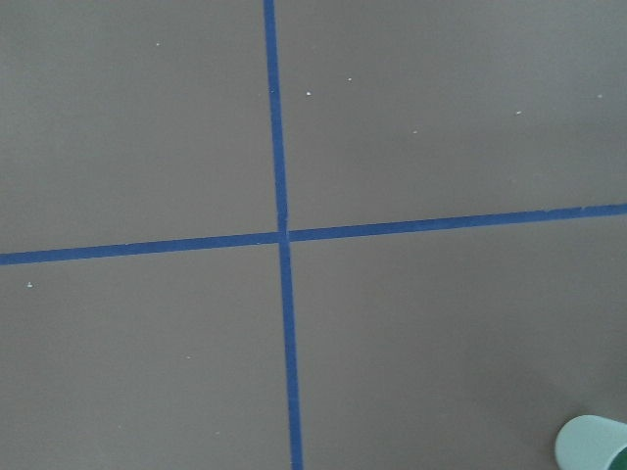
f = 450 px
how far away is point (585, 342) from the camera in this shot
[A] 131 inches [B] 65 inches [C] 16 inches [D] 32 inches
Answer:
C
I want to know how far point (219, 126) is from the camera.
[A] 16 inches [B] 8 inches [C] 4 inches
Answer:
A
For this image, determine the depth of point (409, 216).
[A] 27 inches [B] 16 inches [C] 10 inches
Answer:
B
